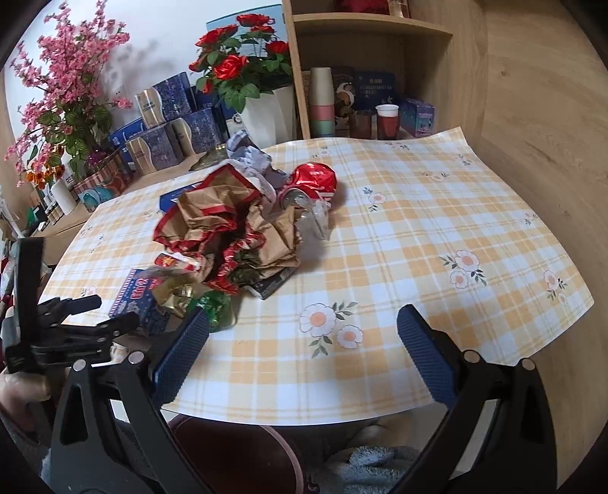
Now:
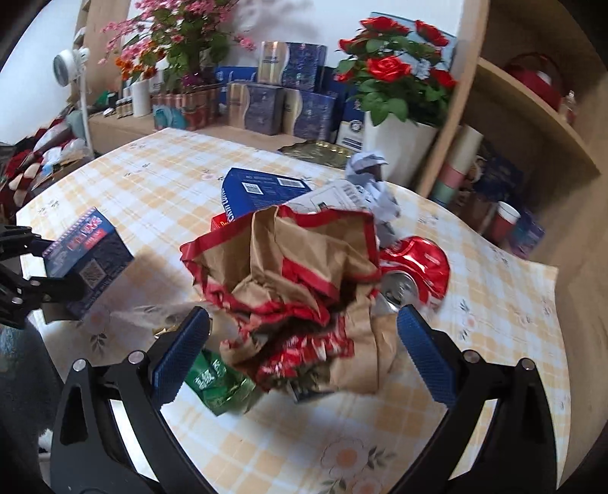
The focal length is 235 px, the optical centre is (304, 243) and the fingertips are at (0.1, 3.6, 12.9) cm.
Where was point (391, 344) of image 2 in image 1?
[287, 223]
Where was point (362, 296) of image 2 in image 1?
[252, 207]
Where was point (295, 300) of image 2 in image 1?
[215, 225]
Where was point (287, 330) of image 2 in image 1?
[223, 247]
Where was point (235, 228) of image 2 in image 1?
[171, 212]
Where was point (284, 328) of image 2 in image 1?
[220, 246]
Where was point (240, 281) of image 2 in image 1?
[186, 233]
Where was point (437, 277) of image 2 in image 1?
[324, 181]
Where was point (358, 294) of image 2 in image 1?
[250, 207]
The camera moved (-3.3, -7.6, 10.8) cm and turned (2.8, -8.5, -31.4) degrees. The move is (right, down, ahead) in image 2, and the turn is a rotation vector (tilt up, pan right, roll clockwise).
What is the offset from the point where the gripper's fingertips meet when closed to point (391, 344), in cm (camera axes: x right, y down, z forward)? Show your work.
In image 1: (287, 223)
Lens distortion: too large to triangulate
Estimated depth ≈ 14.4 cm
Right of the camera ≈ 6.1 cm
Down from the camera ≈ 6.9 cm
Offset = (right, down, depth) − fingertips = (6.1, 6.9, 14.4) − (0.1, 3.6, 12.9) = (6.0, 3.3, 1.5) cm
Would the fingertips close on that exact spot? no
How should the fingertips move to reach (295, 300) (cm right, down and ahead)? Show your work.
In image 1: (215, 225)
Lens distortion: too large to triangulate
Estimated depth ≈ 13.1 cm
Right of the camera = (x − centre x) × depth / focal length = (295 − 304) × 13.1 / 235 = -0.5 cm
Down from the camera = (y − centre y) × depth / focal length = (300 − 243) × 13.1 / 235 = 3.2 cm
Offset = (right, down, depth) − fingertips = (-0.5, 3.2, 13.1) − (0.1, 3.6, 12.9) = (-0.6, -0.4, 0.2) cm
Would the fingertips close on that exact spot? yes
